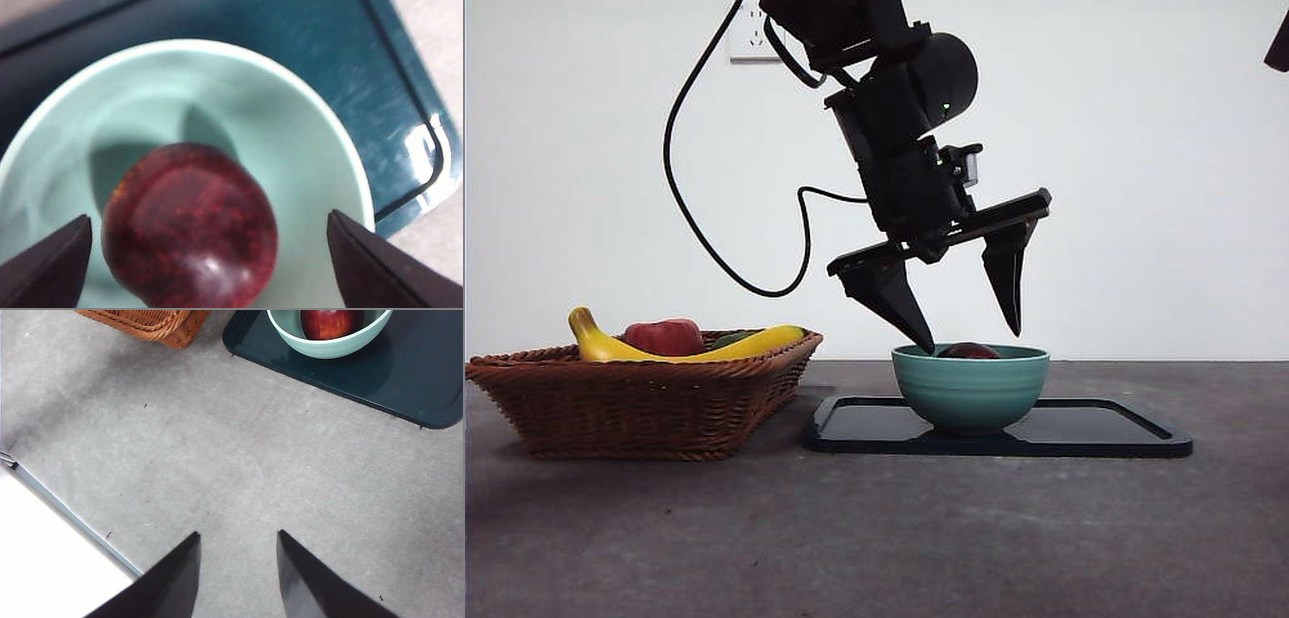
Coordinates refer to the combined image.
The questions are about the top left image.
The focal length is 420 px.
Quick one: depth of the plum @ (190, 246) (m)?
The camera is 0.129m from the plum @ (190, 246).
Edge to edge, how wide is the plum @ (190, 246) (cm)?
Best guess: 6.0cm.
